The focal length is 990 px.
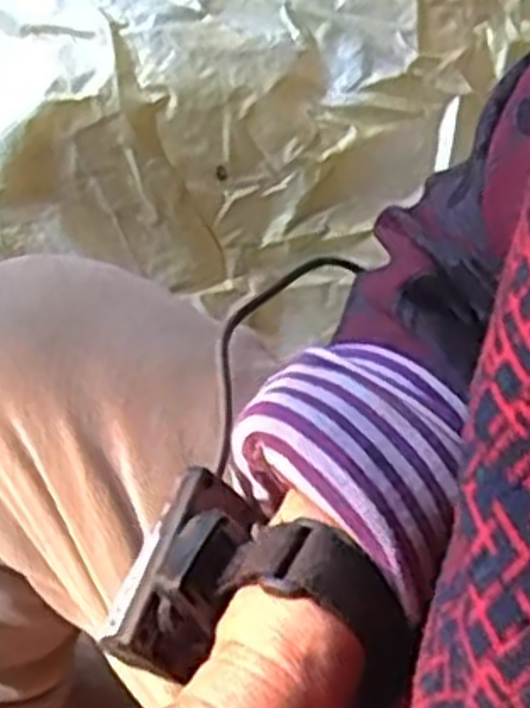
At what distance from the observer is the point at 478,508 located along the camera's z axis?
21.2 cm

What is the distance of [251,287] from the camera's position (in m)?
0.651

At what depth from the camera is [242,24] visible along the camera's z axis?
0.587m

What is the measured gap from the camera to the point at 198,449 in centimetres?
44.3

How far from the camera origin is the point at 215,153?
59.8cm

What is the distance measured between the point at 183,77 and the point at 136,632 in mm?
348

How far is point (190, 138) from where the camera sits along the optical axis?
23.24 inches

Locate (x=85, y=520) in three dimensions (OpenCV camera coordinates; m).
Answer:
(-0.080, 0.073, 0.442)

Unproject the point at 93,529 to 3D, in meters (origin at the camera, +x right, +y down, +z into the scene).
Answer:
(-0.076, 0.077, 0.441)

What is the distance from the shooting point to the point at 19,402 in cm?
45.3

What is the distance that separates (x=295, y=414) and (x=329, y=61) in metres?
0.329

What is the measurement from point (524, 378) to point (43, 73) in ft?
1.478

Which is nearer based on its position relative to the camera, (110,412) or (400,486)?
(400,486)

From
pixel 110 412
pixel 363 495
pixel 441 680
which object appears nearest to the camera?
pixel 441 680

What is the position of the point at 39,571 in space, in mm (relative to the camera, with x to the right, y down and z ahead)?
(-108, 103, 476)

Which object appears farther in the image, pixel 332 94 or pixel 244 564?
pixel 332 94

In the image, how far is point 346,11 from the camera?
60.4 cm

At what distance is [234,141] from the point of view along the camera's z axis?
1.943 feet

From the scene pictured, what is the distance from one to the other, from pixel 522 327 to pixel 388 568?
138 millimetres

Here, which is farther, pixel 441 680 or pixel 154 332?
pixel 154 332

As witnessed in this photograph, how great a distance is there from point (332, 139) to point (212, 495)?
0.304m

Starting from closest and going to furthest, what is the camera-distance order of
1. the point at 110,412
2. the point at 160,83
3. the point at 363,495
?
the point at 363,495 → the point at 110,412 → the point at 160,83

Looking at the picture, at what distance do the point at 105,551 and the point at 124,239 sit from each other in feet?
0.796
